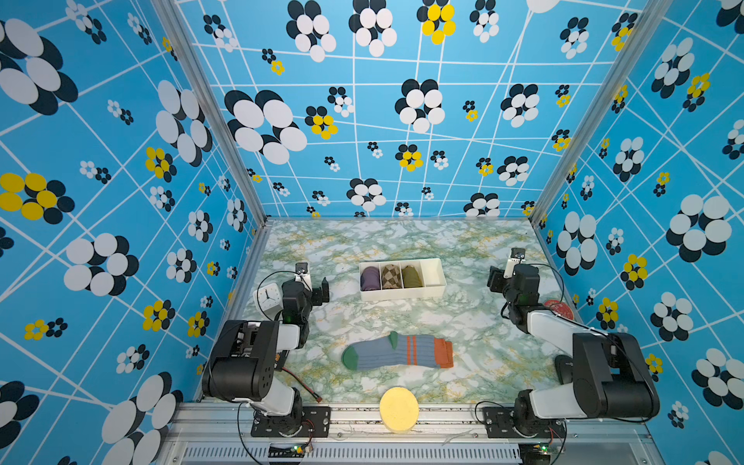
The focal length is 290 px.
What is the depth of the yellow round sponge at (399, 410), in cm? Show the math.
Real size ≈ 10.2 cm
Opposite edges: (379, 410), (419, 410)
Size in the image = 419 − 379 = 40 px
Depth = focal length × real size ÷ size in the image = 290 × 10.2 ÷ 40 = 74.0 cm
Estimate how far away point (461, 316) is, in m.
0.947
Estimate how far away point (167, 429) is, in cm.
74.2
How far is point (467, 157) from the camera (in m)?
1.040
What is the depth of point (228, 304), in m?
1.018
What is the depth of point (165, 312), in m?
0.729
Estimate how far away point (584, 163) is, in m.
0.966
